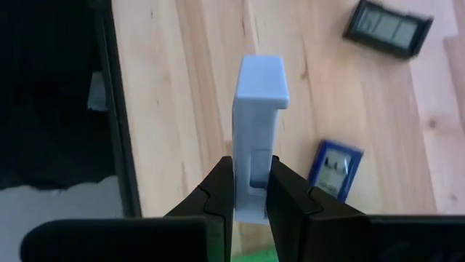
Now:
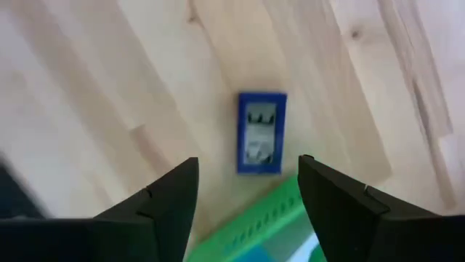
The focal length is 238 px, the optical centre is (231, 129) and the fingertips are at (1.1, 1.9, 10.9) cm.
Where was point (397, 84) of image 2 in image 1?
out of view
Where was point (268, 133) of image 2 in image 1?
[338, 179]
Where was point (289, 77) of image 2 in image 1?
[367, 140]
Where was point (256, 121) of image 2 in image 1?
[331, 167]
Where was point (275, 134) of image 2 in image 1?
[344, 181]
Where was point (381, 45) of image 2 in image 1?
[455, 138]
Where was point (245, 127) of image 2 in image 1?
[320, 168]
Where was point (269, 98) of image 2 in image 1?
[346, 151]
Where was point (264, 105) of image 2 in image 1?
[340, 155]
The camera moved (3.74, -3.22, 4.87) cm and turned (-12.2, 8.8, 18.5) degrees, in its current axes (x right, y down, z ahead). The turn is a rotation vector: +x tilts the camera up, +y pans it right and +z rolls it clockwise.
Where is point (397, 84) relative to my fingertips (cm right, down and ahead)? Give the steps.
Same point in image 1: out of view, so can't triangulate
Depth by eye ≈ 18.7 cm
Right of the camera ≈ 13.2 cm
Down from the camera ≈ -3.6 cm
From the fingertips = (right, down, depth) - fingertips = (13.2, -3.6, 18.7) - (1.1, 1.9, 10.9) = (12.1, -5.5, 7.8) cm
Between the fingers? no
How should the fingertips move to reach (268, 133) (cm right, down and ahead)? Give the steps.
Same point in image 1: (338, 179)
Lens distortion: small
Without the rotation = (338, 179) rotated by (12.2, -8.8, -18.5) degrees = (298, 99)
Shift in y = 99 - 133 = -34 px
Pixels from centre = 99 - 129 = -30 px
Depth = (focal length * move down - pixels from centre * move ahead) / shift = (238 * (-3.22) - (-30) * 4.87) / (-34) = (-766.36 - (-146.1)) / (-34) = -620.26 / (-34) = 18.2 cm
Right of the camera = (x - centre x) * depth / focal length = (268 - 231) * 18.2 / 238 = 2.8 cm
Down from the camera = (y - centre y) * depth / focal length = (133 - 129) * 18.2 / 238 = 0.3 cm
From the fingertips = (right, down, depth) - fingertips = (2.8, 0.3, 18.2) - (1.1, 1.9, 10.9) = (1.7, -1.6, 7.3) cm
Between the fingers? no
